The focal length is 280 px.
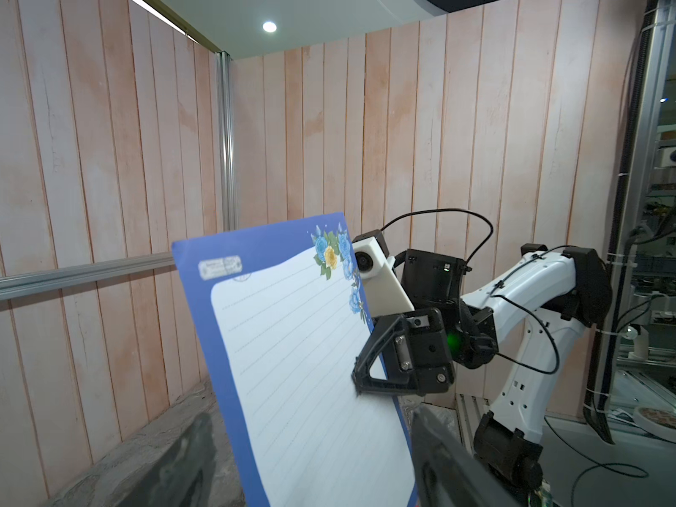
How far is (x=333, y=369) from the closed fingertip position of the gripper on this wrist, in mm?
110

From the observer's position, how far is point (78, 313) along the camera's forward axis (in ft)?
1.680

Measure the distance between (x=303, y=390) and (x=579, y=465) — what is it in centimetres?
72.3

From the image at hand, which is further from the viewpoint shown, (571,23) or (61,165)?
(571,23)

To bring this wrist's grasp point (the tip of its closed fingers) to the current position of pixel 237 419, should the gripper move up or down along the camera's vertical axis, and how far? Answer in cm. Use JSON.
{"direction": "down", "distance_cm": 2.1}

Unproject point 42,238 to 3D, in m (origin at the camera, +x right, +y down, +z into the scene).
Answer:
(-0.530, -0.026, 0.462)

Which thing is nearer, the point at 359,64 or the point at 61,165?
the point at 61,165

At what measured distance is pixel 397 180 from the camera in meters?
0.787

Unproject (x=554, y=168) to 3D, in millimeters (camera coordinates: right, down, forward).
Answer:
(480, -178, 687)

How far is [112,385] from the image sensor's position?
1.868 ft

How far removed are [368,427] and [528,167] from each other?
0.708m

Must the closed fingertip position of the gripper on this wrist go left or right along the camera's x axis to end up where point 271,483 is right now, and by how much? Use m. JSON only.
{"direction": "left", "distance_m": 0.025}

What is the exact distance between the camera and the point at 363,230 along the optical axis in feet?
2.711

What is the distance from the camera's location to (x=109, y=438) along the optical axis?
1.839 feet

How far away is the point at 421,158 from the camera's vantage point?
0.765 metres

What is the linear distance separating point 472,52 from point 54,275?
3.206ft

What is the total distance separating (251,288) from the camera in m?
0.155

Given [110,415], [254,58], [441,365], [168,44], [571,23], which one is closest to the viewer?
[441,365]

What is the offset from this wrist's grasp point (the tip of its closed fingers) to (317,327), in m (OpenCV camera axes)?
(-0.007, -0.004, 0.102)

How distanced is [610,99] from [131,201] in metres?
1.049

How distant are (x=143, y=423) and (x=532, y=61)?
1.184m

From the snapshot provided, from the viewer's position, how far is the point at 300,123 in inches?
32.93

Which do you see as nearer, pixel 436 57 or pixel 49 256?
pixel 49 256

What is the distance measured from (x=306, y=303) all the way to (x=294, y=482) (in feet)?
0.308

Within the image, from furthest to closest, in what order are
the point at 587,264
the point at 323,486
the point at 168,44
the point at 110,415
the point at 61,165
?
the point at 168,44 → the point at 110,415 → the point at 61,165 → the point at 587,264 → the point at 323,486

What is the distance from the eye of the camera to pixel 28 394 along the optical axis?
437 mm

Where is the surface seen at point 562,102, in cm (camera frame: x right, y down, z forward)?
(48.1, -30.6, 66.8)
